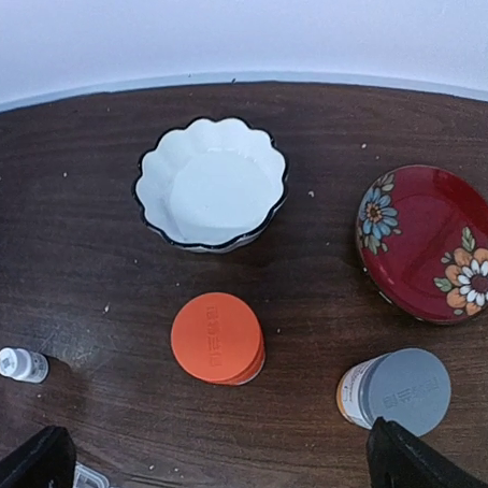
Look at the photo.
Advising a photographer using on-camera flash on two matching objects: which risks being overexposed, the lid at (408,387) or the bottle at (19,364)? the lid
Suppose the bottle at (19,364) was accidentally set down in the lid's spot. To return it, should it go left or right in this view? left
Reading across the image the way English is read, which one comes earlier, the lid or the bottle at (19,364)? the bottle
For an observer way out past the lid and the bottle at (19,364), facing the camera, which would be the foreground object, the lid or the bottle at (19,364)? the bottle
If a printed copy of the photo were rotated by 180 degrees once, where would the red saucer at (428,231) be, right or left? left
